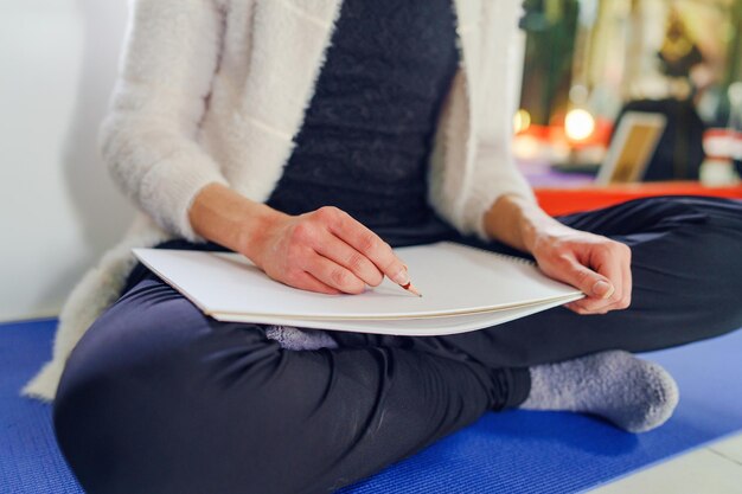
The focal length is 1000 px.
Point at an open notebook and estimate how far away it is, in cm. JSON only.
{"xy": [376, 309], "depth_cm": 68.6}
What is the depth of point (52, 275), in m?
1.10
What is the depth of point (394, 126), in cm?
94.3
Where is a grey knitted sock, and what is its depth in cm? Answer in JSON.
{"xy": [606, 390], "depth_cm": 90.2}
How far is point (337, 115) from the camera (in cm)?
90.8
